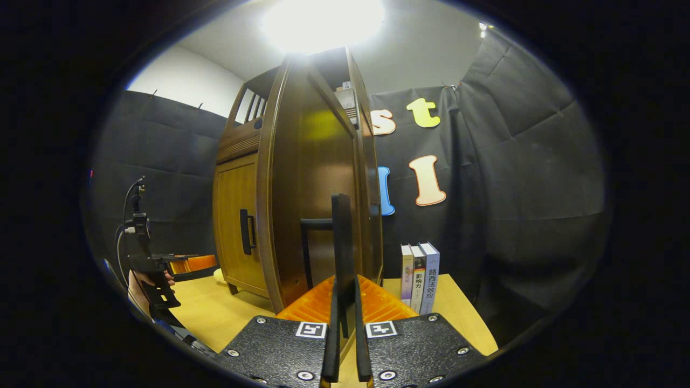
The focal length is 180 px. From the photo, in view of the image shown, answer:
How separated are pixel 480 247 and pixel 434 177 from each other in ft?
1.558

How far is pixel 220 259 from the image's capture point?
0.480 metres

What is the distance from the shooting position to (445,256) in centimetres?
73.4

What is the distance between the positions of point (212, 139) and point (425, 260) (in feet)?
5.384

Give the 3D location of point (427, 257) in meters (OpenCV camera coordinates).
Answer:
(0.195, 0.161, 0.360)

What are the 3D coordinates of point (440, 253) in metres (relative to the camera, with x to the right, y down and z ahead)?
(0.481, 0.321, 0.747)

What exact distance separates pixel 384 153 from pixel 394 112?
0.361 metres

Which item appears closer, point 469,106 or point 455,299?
point 455,299

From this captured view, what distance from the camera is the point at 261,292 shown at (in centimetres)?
41.4

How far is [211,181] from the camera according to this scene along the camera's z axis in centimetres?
103.5

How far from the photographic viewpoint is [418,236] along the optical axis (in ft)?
2.652

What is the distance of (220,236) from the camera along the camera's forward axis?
1.583ft

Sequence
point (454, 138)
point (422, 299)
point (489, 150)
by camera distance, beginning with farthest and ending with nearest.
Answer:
1. point (454, 138)
2. point (489, 150)
3. point (422, 299)

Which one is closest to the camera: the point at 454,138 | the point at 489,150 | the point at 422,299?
the point at 422,299

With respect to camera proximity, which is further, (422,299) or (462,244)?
(462,244)

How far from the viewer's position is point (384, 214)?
0.886m

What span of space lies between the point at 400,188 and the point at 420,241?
12.95 inches

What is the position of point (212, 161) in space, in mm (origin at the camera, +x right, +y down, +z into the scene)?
(-1075, -334, 1042)

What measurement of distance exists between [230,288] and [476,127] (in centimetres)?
140.7

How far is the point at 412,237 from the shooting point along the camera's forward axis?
0.821m

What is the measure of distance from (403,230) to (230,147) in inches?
34.94

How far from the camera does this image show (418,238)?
80.6cm
